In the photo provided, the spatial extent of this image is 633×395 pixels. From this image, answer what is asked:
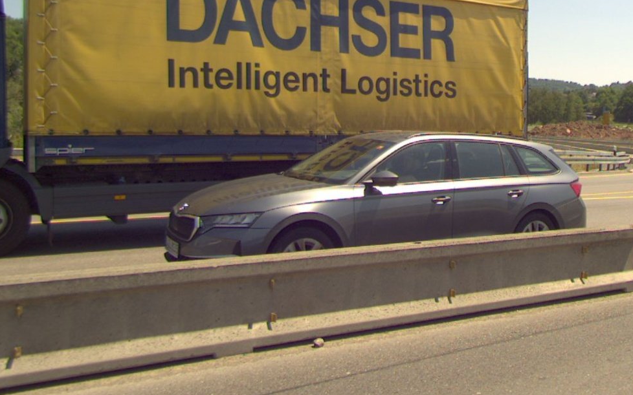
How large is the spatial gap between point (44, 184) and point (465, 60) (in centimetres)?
617

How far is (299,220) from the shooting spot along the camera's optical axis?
18.1 ft

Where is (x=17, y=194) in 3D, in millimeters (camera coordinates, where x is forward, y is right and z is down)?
(7633, -3304, -53)

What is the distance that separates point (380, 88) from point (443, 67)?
119 cm

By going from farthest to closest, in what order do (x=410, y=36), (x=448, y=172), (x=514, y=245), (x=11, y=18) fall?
(x=410, y=36)
(x=11, y=18)
(x=448, y=172)
(x=514, y=245)

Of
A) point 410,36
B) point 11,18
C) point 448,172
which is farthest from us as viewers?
point 410,36

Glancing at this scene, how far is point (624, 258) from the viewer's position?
235 inches

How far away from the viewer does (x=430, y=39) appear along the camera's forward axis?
31.2 feet

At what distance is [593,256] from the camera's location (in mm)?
5786

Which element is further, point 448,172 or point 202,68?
point 202,68

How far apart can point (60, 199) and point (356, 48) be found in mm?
4228

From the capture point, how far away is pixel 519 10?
33.5 ft

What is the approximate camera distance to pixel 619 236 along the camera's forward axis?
594 centimetres

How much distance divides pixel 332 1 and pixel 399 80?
1504mm

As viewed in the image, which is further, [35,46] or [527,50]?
[527,50]

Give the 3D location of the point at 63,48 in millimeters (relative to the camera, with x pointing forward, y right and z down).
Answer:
(7502, -2833, -1629)

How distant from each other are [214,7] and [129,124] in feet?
5.76

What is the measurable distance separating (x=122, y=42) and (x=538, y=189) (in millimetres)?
5078

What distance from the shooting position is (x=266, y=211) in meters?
5.70

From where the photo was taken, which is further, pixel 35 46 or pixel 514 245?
pixel 35 46

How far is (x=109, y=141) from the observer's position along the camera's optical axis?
7836mm

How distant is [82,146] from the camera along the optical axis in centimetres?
780

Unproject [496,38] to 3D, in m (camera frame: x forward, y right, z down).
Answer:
(10.04, 2.96, -2.51)
